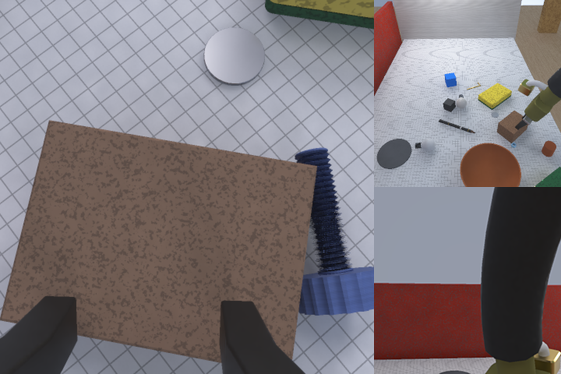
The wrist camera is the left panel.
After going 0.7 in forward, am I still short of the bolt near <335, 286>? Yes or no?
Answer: yes
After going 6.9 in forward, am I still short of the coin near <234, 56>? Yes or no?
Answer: no
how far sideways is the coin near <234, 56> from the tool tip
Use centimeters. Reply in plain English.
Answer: Centering the tool tip on the coin near <234, 56> calls for a sideways translation of 2.7 cm to the right.
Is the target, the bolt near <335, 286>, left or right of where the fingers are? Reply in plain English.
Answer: Compared with the jaws, the bolt near <335, 286> is off to the right.
